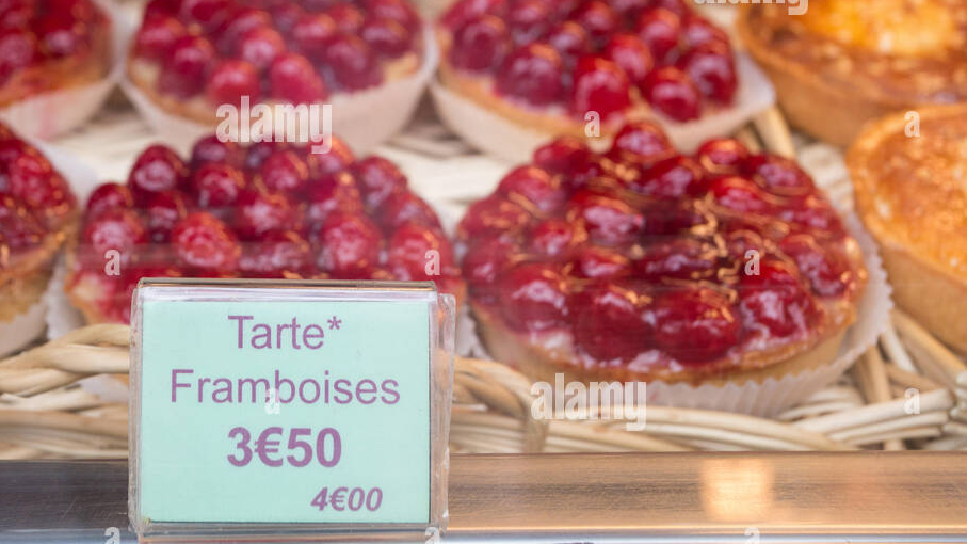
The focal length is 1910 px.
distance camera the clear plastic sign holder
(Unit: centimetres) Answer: About 40.1 cm.
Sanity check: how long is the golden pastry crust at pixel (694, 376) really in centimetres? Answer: About 8.8 cm.
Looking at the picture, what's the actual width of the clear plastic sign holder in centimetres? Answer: About 6.7 cm.
